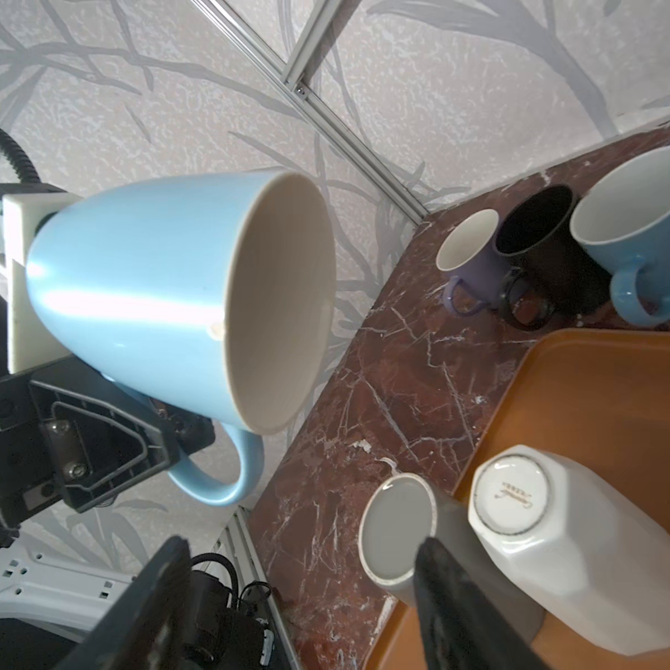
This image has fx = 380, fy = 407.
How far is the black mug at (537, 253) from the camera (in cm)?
37.7
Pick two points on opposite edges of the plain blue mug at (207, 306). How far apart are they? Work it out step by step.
Physical span ≈ 9.6 cm
Edges: (117, 382), (326, 208)
Span in the image = √((326 - 117)² + (382 - 208)²) = 272 px
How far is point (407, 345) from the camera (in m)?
0.607
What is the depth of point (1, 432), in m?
0.170
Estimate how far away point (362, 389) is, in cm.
64.9
